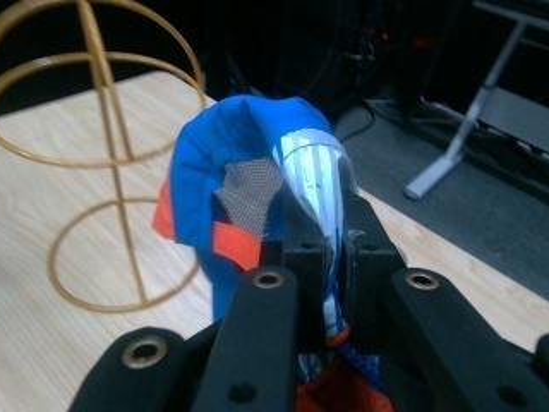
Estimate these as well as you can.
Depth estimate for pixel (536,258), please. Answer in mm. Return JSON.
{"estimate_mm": 1327}
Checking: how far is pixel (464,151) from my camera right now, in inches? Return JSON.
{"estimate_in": 65.5}
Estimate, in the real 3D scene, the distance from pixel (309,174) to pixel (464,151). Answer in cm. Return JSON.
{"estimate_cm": 180.2}
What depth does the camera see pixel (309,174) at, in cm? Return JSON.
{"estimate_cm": 9.6}
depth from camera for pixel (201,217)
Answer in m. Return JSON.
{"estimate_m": 0.146}
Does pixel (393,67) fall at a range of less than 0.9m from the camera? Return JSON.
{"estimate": false}
